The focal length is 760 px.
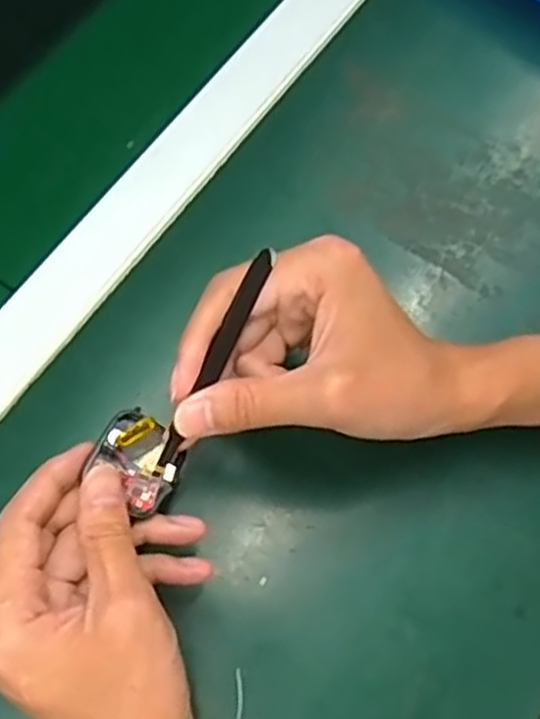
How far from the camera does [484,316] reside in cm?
43.5

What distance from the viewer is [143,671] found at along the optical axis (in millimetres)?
278

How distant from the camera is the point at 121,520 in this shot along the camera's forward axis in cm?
31.0

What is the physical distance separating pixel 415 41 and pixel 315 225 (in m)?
0.16

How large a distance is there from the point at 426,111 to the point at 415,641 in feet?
1.02

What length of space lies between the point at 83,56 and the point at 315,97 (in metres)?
0.14

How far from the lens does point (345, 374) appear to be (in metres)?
0.30

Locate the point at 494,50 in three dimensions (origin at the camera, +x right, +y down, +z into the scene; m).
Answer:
(0.147, -0.203, 0.525)

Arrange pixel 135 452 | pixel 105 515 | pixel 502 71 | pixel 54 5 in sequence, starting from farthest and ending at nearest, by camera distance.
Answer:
pixel 54 5, pixel 502 71, pixel 135 452, pixel 105 515

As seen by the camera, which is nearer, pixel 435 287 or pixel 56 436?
pixel 56 436

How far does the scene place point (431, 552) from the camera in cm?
38.2

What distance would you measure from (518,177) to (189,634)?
323 millimetres

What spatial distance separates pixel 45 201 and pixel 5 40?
108.3cm

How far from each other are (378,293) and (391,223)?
0.461 ft

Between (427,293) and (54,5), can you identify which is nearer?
(427,293)

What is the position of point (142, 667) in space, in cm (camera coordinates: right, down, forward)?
(-4.8, 11.6, 27.8)

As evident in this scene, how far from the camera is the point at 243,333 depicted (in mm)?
329

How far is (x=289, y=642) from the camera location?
0.36 metres

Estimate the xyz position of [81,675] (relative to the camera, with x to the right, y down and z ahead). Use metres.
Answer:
(-0.069, 0.116, 0.272)

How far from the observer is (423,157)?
0.47 m

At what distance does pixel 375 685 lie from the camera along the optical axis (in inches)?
13.97

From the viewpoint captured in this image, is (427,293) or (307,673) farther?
(427,293)

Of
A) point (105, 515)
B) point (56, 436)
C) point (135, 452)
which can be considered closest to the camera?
point (105, 515)
